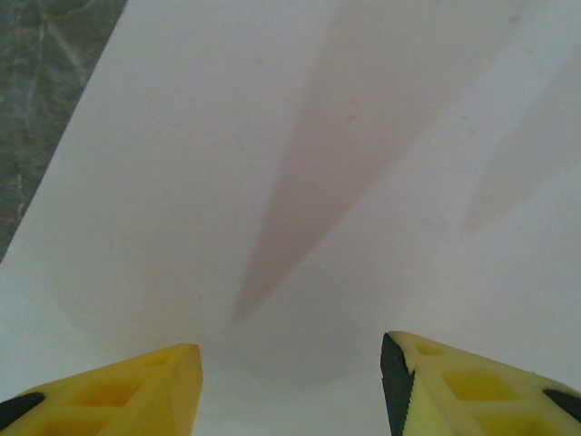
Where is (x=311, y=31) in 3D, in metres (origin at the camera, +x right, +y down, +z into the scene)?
(0.006, -0.047, 0.088)

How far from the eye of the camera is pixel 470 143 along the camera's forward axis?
0.098 metres

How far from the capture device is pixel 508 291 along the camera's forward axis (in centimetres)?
10.7

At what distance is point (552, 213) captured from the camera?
104mm

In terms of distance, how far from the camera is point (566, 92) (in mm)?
98

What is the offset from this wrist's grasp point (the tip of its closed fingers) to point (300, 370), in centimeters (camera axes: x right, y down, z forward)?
(0.3, 1.0, 1.1)

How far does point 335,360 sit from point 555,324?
7.0cm

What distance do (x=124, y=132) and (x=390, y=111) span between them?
6.8 cm

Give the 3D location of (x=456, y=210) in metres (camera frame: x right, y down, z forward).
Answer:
(0.048, -0.002, 0.101)

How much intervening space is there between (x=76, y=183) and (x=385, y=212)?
0.081 m

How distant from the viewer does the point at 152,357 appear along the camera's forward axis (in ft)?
0.264

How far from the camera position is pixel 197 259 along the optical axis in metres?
0.095

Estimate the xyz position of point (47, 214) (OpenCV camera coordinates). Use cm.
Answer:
(-6.0, -0.1, 8.9)

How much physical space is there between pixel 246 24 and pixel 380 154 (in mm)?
47

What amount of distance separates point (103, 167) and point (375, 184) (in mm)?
71

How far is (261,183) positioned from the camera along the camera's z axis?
3.69 inches

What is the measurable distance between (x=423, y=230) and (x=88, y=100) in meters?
0.094

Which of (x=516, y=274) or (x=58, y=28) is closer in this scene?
(x=58, y=28)

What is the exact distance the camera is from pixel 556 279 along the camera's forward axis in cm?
10.8

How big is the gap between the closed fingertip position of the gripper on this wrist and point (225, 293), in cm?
2.3

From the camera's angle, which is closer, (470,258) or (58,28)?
(58,28)

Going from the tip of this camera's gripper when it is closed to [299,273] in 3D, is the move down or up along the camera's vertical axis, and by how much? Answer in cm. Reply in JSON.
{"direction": "up", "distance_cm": 1.9}

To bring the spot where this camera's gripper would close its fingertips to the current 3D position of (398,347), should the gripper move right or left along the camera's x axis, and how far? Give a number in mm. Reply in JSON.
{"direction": "right", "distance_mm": 24}

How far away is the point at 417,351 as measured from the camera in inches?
3.11
